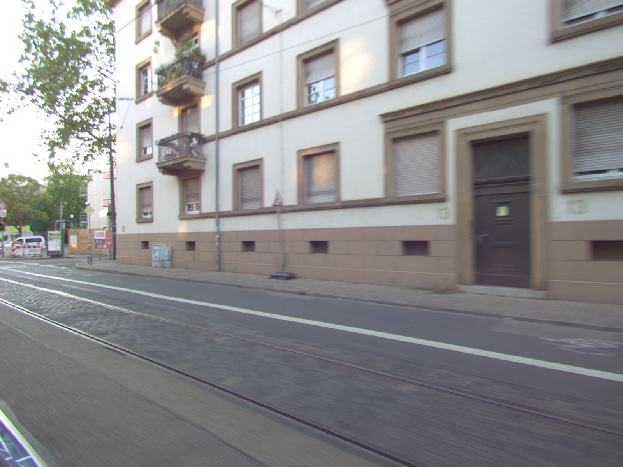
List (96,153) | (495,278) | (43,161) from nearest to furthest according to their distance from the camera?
1. (495,278)
2. (43,161)
3. (96,153)

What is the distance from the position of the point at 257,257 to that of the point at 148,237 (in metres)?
8.28

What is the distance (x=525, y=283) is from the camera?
9113 mm

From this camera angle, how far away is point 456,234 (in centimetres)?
980

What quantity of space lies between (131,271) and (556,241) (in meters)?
16.7

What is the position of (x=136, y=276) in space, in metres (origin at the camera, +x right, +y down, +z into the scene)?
(-7.52, 1.79, 16.51)

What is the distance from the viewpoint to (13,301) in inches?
377

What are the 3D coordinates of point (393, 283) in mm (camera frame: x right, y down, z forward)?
(2276, 1359, 10913)

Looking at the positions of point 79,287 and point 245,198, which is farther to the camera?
point 245,198

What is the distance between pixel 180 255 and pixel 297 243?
7.39m

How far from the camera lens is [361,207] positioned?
11596 mm

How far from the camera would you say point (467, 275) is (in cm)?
966

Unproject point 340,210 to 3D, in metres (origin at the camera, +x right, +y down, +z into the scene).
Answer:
(0.90, -0.69, 12.08)

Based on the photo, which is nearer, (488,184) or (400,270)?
(488,184)

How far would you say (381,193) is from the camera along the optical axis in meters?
11.2

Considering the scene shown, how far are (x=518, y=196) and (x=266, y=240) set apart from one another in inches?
325

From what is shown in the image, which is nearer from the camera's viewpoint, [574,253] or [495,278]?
[574,253]

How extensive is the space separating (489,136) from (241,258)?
31.4 ft

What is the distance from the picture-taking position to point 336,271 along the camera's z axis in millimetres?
12187

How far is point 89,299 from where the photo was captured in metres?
9.96

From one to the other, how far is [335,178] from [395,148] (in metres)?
2.22

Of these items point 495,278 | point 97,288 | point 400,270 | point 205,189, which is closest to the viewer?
point 495,278

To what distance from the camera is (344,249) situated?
1200 cm
